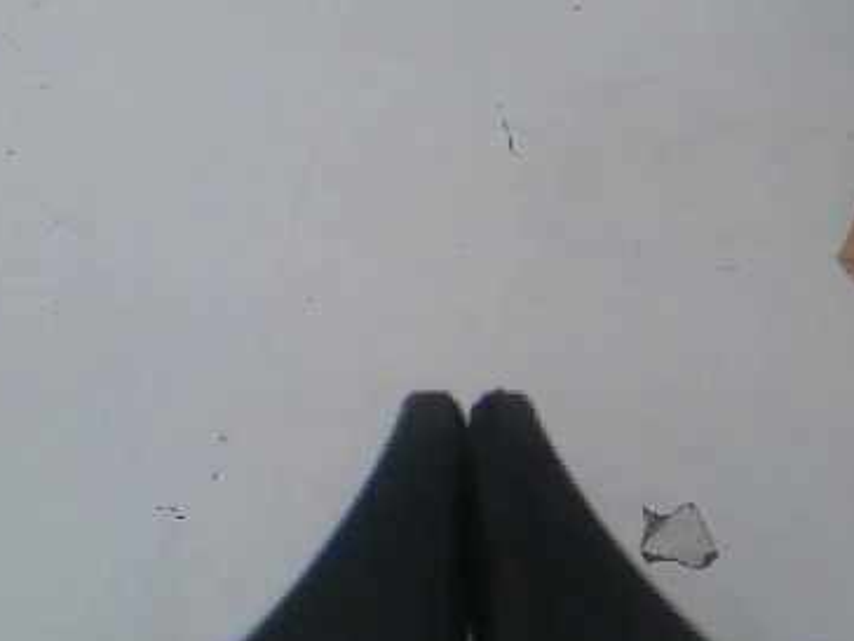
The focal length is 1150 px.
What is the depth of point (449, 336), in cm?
38.8
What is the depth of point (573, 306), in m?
0.402
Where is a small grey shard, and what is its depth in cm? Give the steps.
Pixel: (676, 538)
Edges: (641, 536), (712, 536)
Size in pixels = 712 - 641 = 71 px
Physical size ≈ 1.9 cm
Depth = focal length × physical size / size in pixels = 1150 × 1.9 / 71 = 30.8 cm
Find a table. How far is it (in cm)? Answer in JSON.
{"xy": [174, 127], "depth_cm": 50.0}
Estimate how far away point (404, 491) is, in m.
0.093
